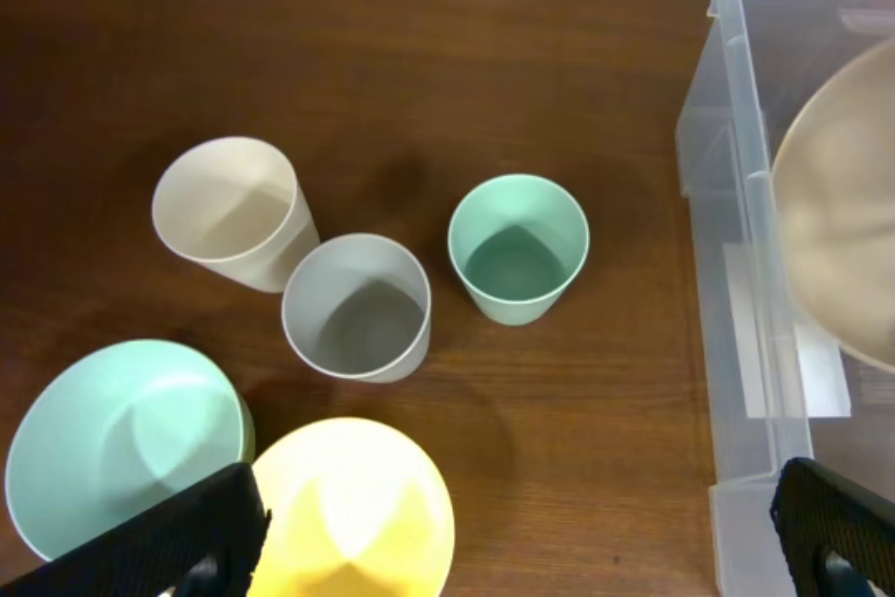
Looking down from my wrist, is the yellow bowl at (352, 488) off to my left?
Yes.
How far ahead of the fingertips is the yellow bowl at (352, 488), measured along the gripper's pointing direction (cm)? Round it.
17 centimeters.
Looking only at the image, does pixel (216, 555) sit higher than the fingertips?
No.
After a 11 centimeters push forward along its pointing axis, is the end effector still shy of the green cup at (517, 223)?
Yes.
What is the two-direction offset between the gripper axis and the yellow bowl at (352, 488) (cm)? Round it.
Left: 11 centimeters, down: 17 centimeters.
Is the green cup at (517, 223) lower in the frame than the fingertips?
No.
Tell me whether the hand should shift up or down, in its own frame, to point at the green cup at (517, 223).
Down.
